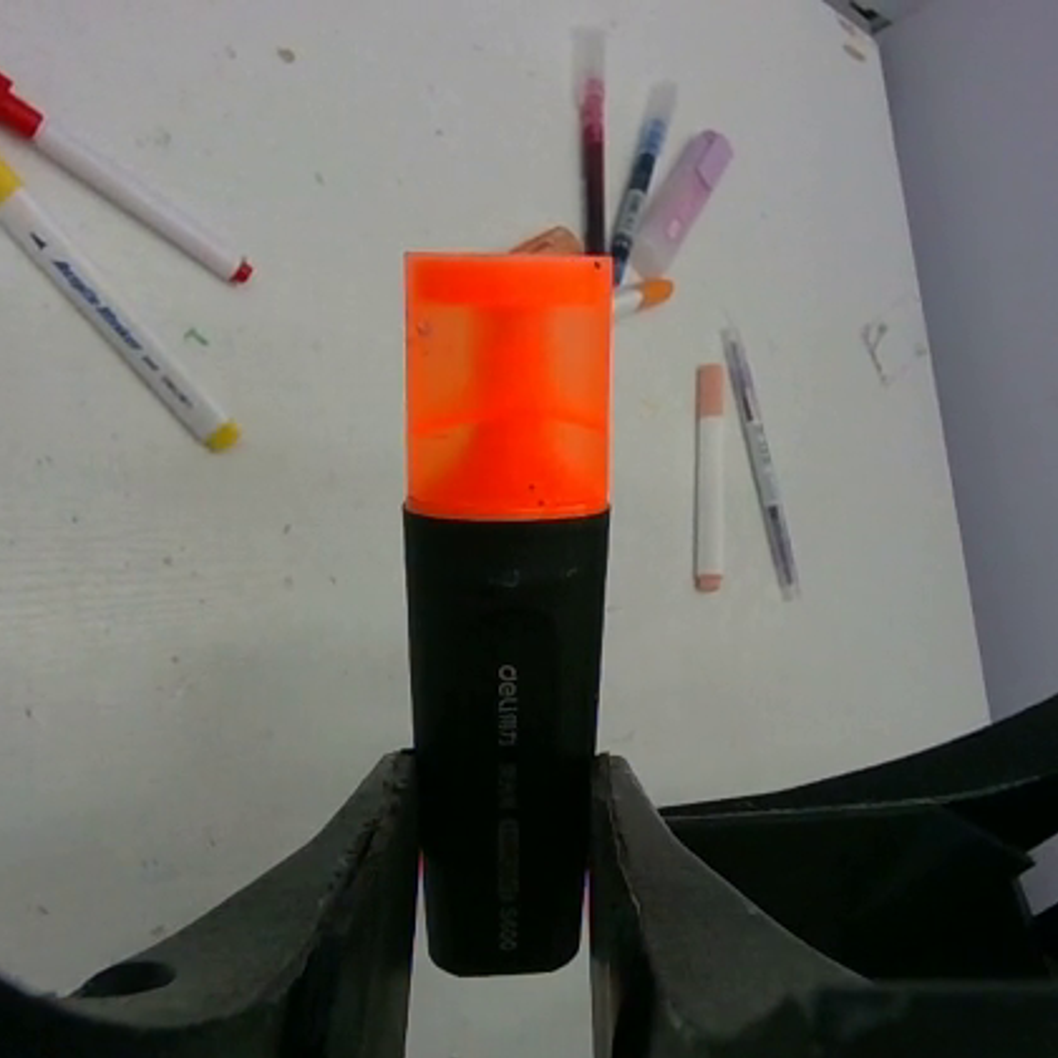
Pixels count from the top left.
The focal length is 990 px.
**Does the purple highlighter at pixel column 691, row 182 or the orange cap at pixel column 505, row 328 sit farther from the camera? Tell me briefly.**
Probably the purple highlighter.

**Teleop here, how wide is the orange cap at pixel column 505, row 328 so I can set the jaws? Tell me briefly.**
The orange cap at pixel column 505, row 328: about 1.0 inches.

